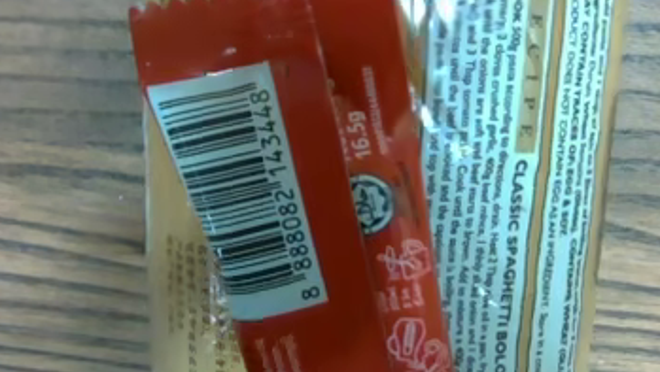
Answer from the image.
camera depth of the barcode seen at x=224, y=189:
3.4 in
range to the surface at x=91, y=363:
5.3 in
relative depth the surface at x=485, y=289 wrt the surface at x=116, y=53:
-1.4 in
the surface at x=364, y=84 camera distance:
3.3 in
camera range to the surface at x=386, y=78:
3.3 in
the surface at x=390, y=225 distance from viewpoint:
3.4 in
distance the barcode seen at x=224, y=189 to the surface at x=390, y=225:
0.9 in
